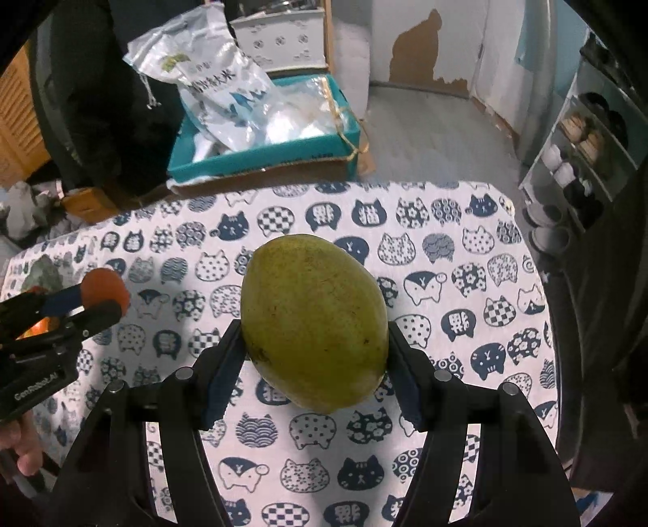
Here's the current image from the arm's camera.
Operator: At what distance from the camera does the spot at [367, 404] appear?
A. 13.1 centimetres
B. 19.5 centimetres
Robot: B
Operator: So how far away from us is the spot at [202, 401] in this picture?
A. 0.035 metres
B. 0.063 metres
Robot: B
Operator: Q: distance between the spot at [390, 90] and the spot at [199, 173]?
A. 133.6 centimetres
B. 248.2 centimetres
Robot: A
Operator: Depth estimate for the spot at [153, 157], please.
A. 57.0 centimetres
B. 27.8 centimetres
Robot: A
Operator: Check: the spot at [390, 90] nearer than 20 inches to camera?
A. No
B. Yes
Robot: A
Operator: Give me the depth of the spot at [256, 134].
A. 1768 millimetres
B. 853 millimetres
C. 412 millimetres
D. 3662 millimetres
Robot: C
